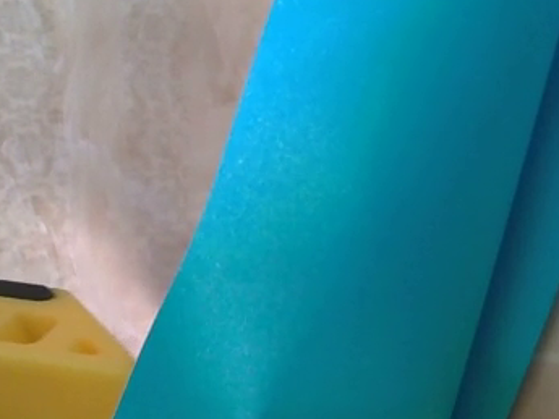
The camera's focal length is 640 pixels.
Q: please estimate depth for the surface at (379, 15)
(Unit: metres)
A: 0.074 metres
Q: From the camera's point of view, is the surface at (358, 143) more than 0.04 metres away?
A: yes
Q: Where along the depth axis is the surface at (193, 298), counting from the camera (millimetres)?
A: 88 millimetres
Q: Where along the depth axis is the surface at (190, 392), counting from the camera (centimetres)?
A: 8.9 centimetres
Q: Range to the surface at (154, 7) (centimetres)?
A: 17.9 centimetres
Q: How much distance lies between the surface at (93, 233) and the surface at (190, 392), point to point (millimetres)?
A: 168 millimetres
